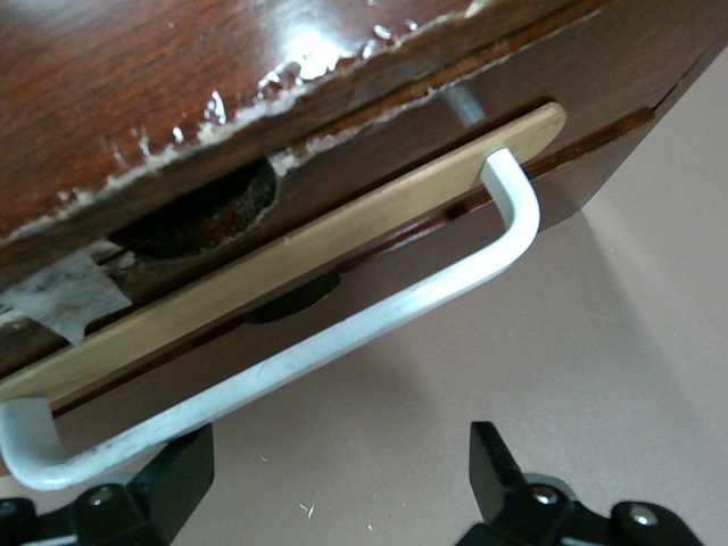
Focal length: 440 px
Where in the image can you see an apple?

Not in view.

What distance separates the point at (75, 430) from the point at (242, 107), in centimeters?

17.4

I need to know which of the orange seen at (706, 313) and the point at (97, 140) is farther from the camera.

Not found.

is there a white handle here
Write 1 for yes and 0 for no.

1

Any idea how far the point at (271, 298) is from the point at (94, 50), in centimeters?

8.9

